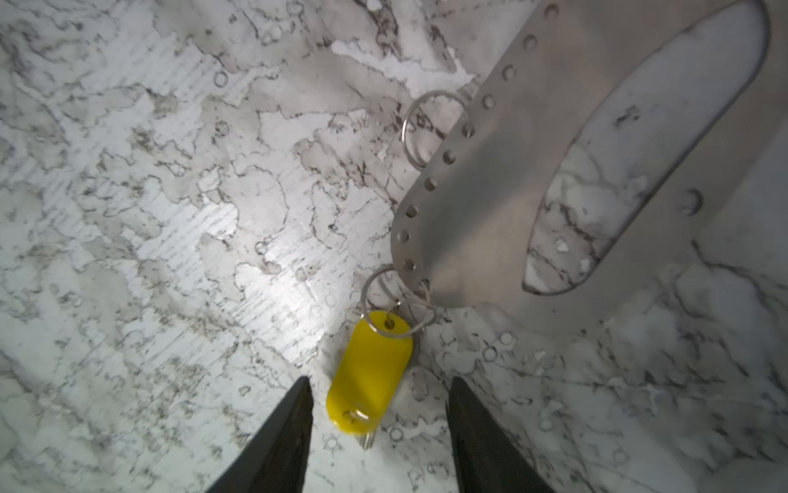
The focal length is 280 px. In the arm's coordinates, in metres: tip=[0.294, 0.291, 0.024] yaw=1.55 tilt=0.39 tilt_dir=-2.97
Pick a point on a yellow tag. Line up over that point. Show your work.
Yellow tag: pixel (368, 371)
Where the gripper would land: (379, 387)
Error right in the picture ~ -0.004 m
Error up in the picture ~ 0.005 m
Picture right, in the arm's axes = (cos(yaw), sin(yaw)) = (cos(1.55), sin(1.55)) = (0.021, 1.000)
Picture up, in the arm's axes = (-sin(yaw), cos(yaw)) = (-1.000, 0.021)
Move = error right * picture right + error up * picture up = -0.004 * (0.021, 1.000) + 0.005 * (-1.000, 0.021) = (-0.005, -0.004) m
New position = tip + move = (0.294, 0.291) + (-0.005, -0.004) = (0.289, 0.287) m
Length of the move = sqrt((-0.005)**2 + (-0.004)**2) = 0.006 m
Lined up already (within 0.02 m)? 0.006 < 0.02, so yes
